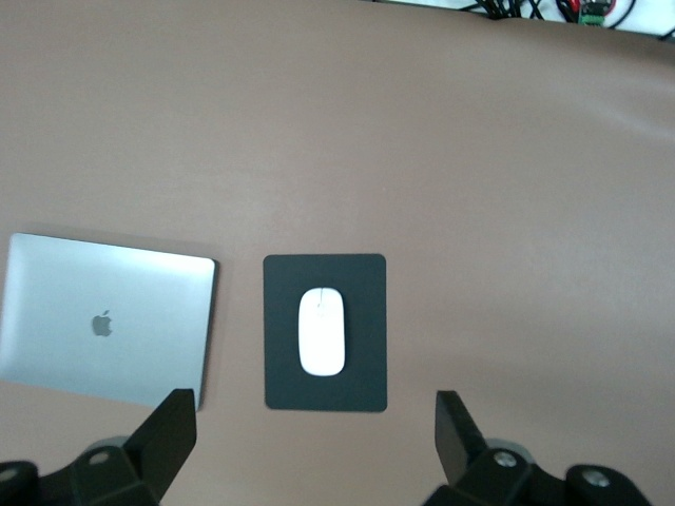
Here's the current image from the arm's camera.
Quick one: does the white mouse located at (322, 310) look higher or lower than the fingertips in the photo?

higher

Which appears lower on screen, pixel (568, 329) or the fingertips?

the fingertips

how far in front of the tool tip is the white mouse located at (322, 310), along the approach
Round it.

14 inches

